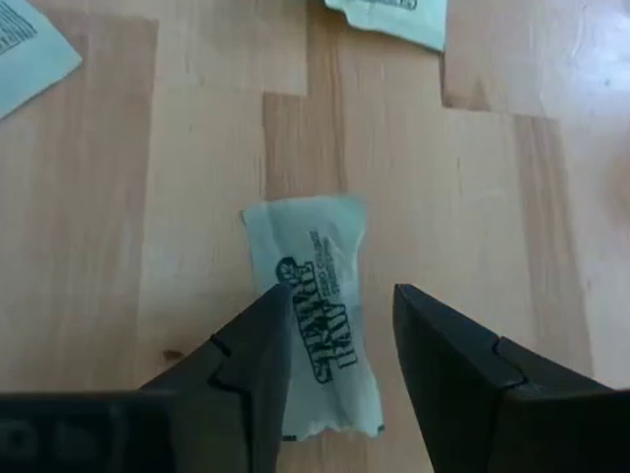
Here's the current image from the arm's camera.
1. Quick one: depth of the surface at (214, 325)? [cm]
10.9 cm
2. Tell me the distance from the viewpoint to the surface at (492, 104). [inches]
5.5 in
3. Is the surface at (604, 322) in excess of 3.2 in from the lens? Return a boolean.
true
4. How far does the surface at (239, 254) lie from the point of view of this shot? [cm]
11.4 cm
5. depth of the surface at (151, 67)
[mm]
119 mm
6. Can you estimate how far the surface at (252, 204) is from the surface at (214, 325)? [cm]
3.3 cm
